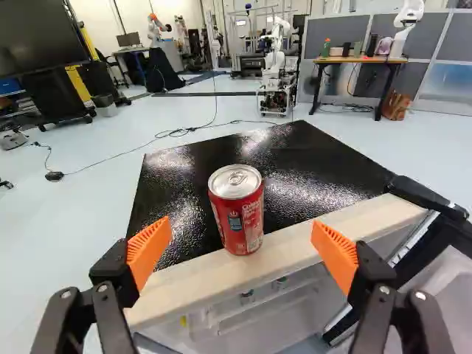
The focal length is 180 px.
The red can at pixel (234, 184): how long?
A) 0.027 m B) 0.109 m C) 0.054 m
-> B
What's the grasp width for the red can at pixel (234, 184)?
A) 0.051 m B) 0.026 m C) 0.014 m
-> A
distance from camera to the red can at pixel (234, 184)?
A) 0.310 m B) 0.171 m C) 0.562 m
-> B
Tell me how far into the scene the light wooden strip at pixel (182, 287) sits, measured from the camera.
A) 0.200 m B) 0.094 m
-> A
